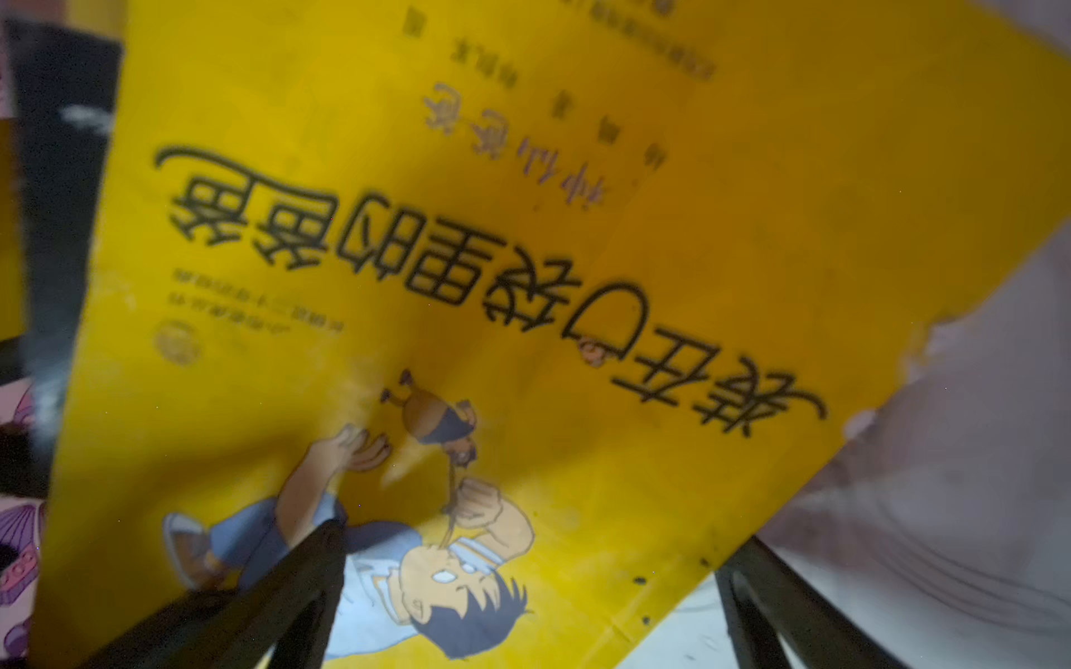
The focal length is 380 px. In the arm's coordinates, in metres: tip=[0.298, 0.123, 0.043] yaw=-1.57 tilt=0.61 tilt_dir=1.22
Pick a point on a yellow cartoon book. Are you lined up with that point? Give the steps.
Yellow cartoon book: pixel (519, 272)
Where the gripper would land if lowered straight down: (521, 540)
Gap right in the picture ≈ 0.003 m
Gap up in the picture ≈ 0.064 m
Picture right, in the arm's axes = (cos(yaw), sin(yaw)) = (cos(-1.57), sin(-1.57)) = (0.001, -1.000)
Picture up, in the arm's axes = (-sin(yaw), cos(yaw)) = (1.000, 0.001)
Move = gap right × picture right + gap up × picture up = 0.003 × (0.001, -1.000) + 0.064 × (1.000, 0.001) = (0.064, -0.003) m
Goal = tip + move = (0.298, 0.123) + (0.064, -0.003) = (0.362, 0.120) m
Distance to move = √(0.064² + (-0.003)²) = 0.064 m
Lined up (within 0.02 m)? 0.064 ≥ 0.02, so no
